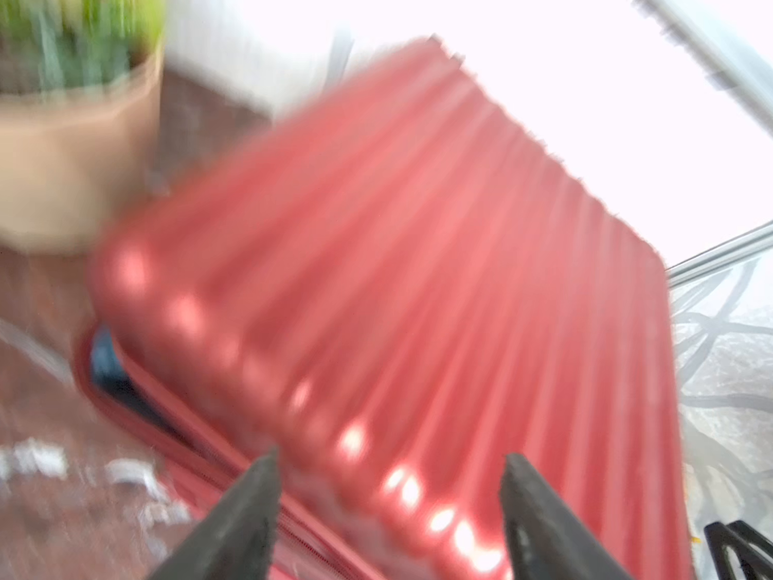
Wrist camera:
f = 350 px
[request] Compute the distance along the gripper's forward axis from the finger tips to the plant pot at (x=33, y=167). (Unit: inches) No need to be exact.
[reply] around 7 inches
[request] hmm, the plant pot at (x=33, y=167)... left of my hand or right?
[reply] left
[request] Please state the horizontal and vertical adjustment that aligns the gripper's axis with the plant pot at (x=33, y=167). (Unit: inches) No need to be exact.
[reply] 9 inches left; 2 inches up
